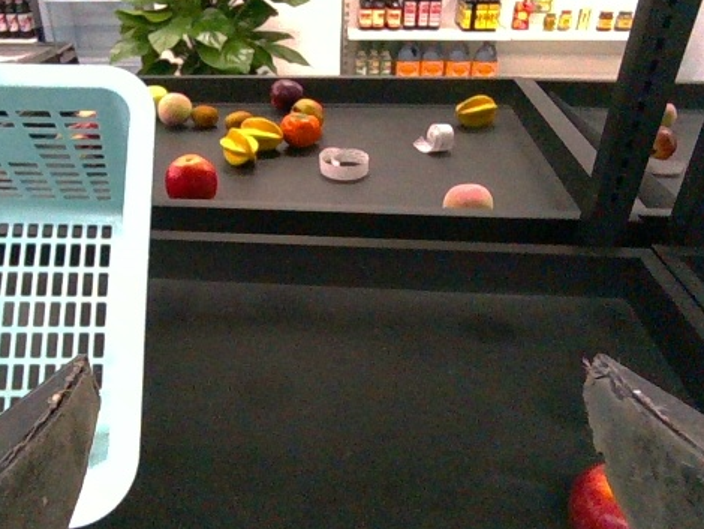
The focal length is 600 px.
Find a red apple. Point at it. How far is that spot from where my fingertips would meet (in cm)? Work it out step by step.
Where the fingertips would meet: at (326, 370), depth ≈ 10.0 cm
Red apple: at (192, 177), depth ≈ 102.3 cm
Ahead = object depth − fingertip depth = 102.3 − 10.0 = 92.3 cm
Right of the fingertips ≈ -15.7 cm
Down from the fingertips ≈ -12.3 cm
Distance = √(ahead² + right² + down²) = √(92.3² + (-15.7)² + (-12.3)²) = 94.4 cm
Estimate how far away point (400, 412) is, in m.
0.646
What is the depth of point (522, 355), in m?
0.714
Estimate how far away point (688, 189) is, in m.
0.812
